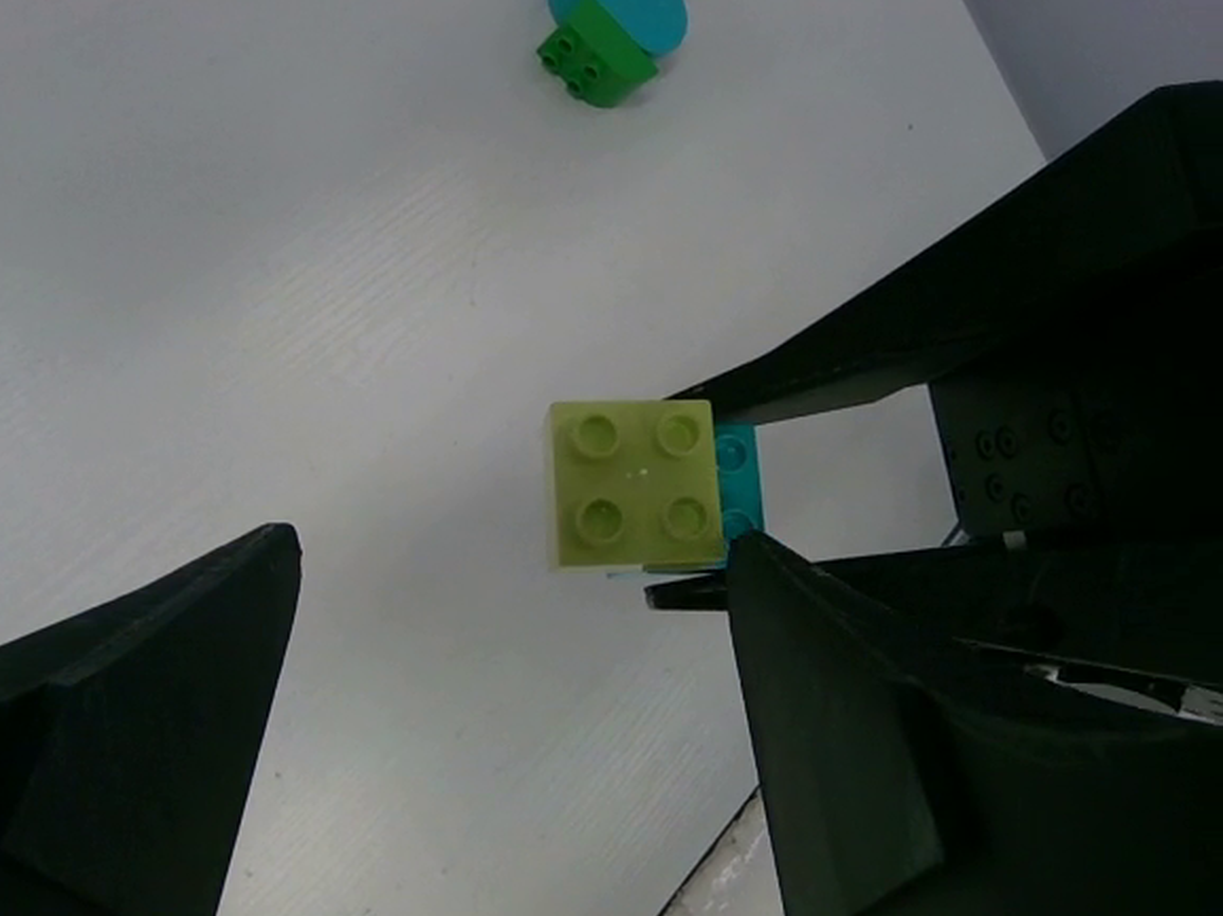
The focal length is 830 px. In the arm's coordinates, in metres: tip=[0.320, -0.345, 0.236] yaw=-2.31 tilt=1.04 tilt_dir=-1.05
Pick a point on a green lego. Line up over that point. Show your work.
Green lego: at (633, 464)
Going straight down, the gripper lands at: (293, 528)
Offset right in the picture ≈ 0.023 m
Offset up in the picture ≈ 0.014 m
Picture right, in the arm's axes = (cos(yaw), sin(yaw)) = (cos(-2.31), sin(-2.31)) = (-0.674, -0.739)
Picture up, in the arm's axes = (-sin(yaw), cos(yaw)) = (0.739, -0.674)
Move = offset right * picture right + offset up * picture up = 0.023 * (-0.674, -0.739) + 0.014 * (0.739, -0.674) = (-0.005, -0.026) m
New position = tip + move = (0.320, -0.345) + (-0.005, -0.026) = (0.315, -0.371) m
Distance to move = sqrt((-0.005)^2 + (-0.026)^2) = 0.026 m
Lined up before the move (within 0.02 m)? 0.026 >= 0.02, so no
